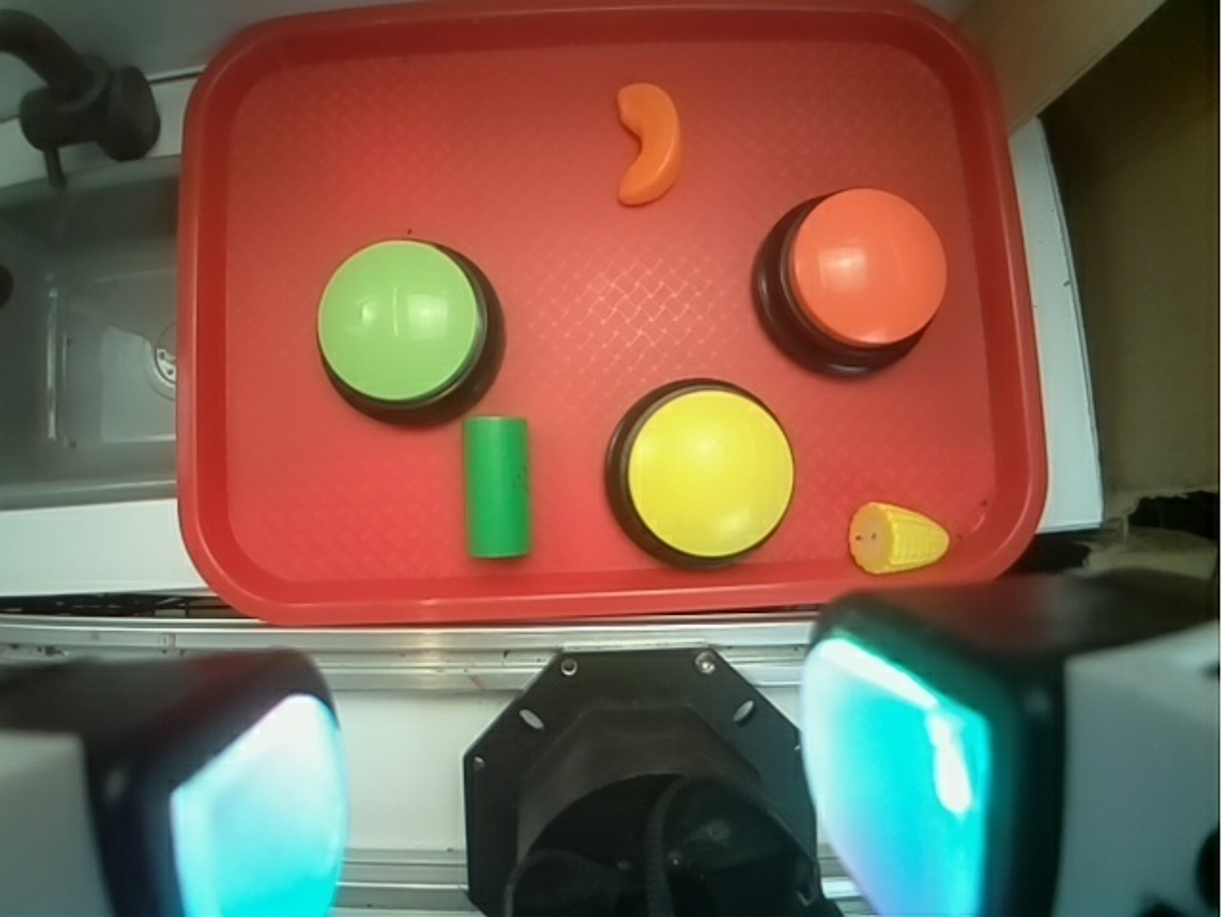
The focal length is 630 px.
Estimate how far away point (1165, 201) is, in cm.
26.7
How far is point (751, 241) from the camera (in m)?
0.309
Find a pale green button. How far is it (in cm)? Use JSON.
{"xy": [401, 329], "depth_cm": 28.1}
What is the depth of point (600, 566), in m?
0.298
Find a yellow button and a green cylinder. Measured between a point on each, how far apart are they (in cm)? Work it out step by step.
Yellow button: at (703, 474), depth ≈ 27.3 cm
Green cylinder: at (499, 486), depth ≈ 28.0 cm
Gap across the image ≈ 8.9 cm
Depth gap = 28.0 - 27.3 = 0.7 cm
Straight-line distance = sqrt(gap across the image^2 + depth gap^2) = sqrt(8.9^2 + 0.7^2) = 8.9 cm
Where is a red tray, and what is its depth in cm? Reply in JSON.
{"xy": [266, 251], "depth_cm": 30.8}
